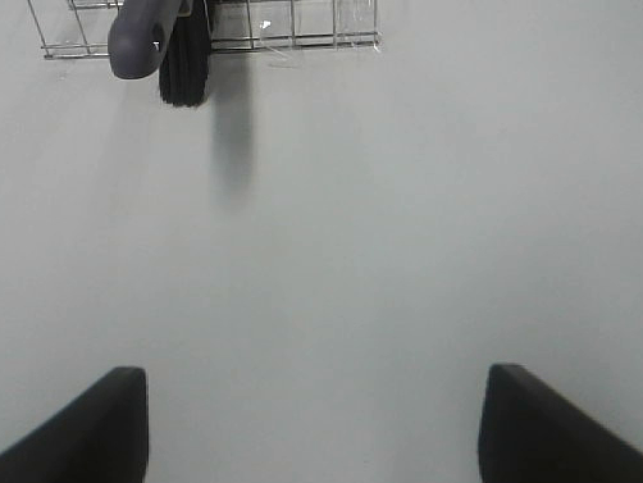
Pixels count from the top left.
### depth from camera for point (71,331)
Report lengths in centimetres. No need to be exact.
39 centimetres

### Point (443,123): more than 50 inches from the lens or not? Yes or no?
No

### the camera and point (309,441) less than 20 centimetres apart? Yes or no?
No

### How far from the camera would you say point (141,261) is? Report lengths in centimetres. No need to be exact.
43 centimetres

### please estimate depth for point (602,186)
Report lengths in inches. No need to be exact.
18 inches

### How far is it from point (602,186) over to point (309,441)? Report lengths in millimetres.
276 millimetres

